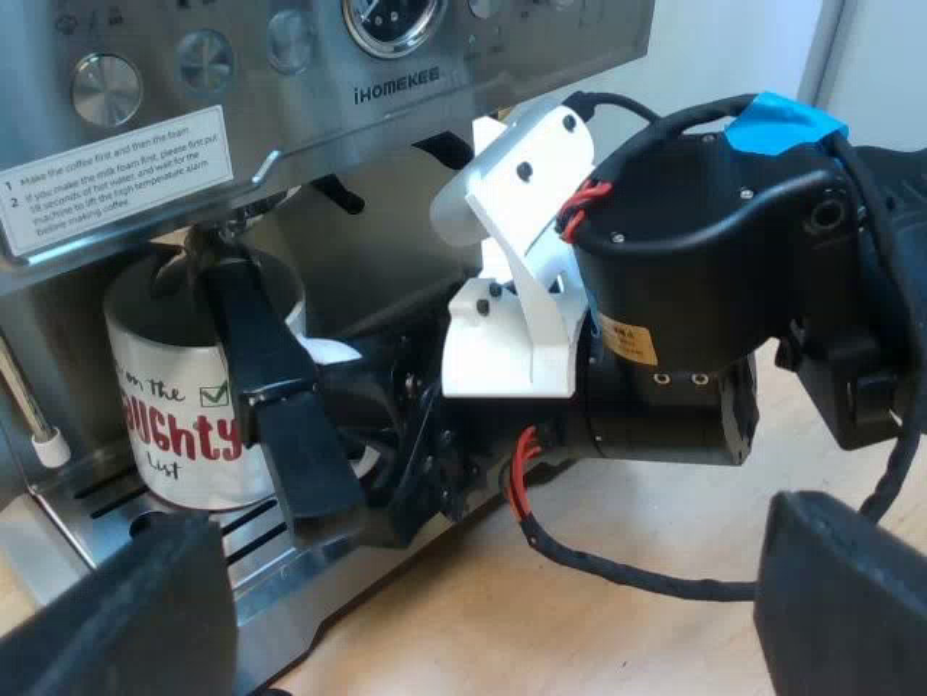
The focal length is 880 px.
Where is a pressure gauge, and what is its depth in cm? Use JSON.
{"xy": [387, 28], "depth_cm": 29.7}
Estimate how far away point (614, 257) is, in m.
0.25
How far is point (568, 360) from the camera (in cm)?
29.6
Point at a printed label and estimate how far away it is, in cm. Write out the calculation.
Position in the image: (60, 196)
Opposite edges: (103, 141), (127, 215)
Apparent size = √((127 - 103)² + (215 - 141)²) = 78 px
Actual size ≈ 2.3 cm
Depth = focal length × actual size / apparent size = 880 × 2.3 / 78 = 25.9 cm
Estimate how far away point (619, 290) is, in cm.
25.8
